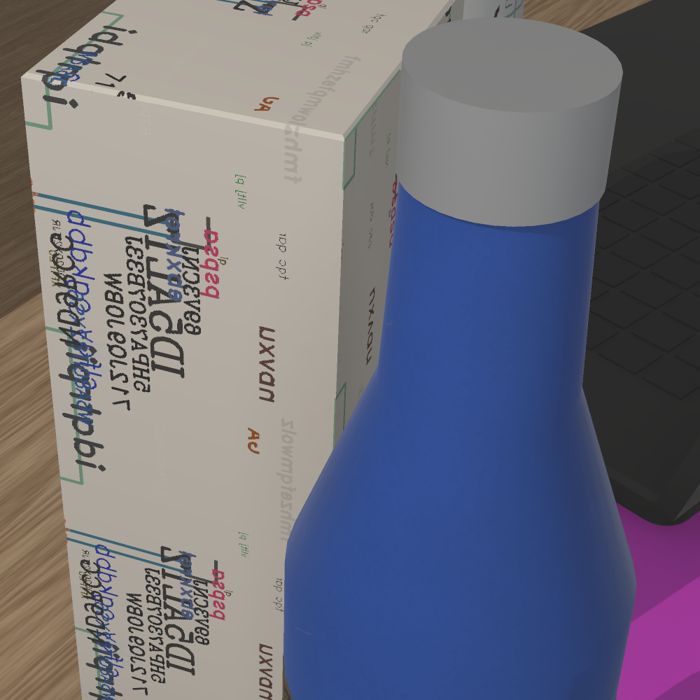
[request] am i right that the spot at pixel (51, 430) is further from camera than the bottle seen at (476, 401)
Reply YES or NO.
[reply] YES
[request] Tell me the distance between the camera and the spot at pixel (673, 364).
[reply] 53 centimeters from the camera.
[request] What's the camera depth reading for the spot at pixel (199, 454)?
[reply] 32 centimeters or so.
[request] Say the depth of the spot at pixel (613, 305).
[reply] 56 centimeters.
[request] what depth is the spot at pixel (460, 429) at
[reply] About 23 centimeters.
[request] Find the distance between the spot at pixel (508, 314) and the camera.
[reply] Estimated at 22 centimeters.
